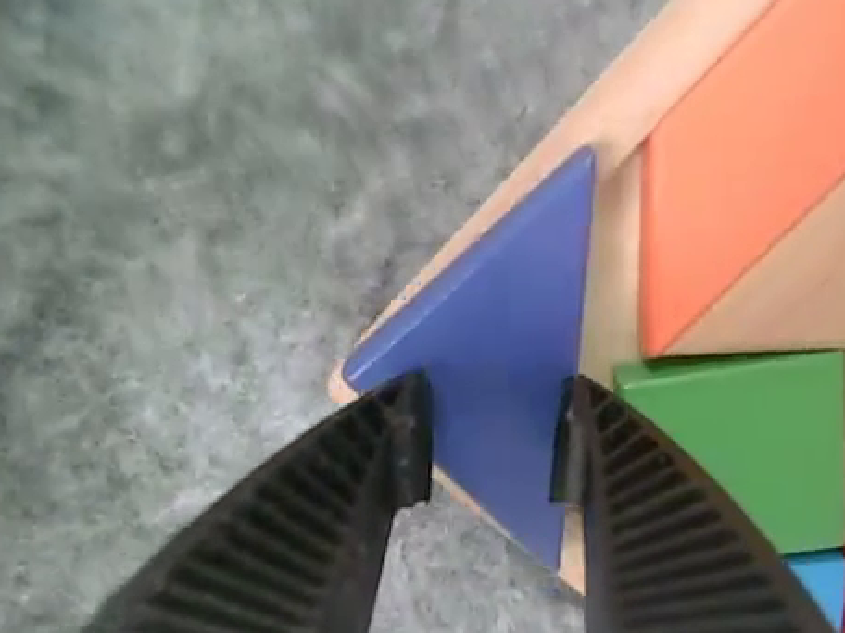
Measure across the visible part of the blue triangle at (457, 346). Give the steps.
Actual size ≈ 3.3 cm
Edges: (369, 337), (579, 359)
Size in pixels = √((579 - 369)² + (359 - 337)²) = 211 px
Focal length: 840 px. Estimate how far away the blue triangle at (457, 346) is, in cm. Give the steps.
Depth = focal length · actual size / size in pixels = 840 · 3.3 / 211 = 13.1 cm
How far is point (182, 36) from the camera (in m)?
0.124
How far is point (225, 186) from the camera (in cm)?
13.0
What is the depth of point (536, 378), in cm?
12.5
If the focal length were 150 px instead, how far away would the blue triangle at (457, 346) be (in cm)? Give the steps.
Depth = focal length · actual size / size in pixels = 150 · 3.3 / 211 = 2.3 cm
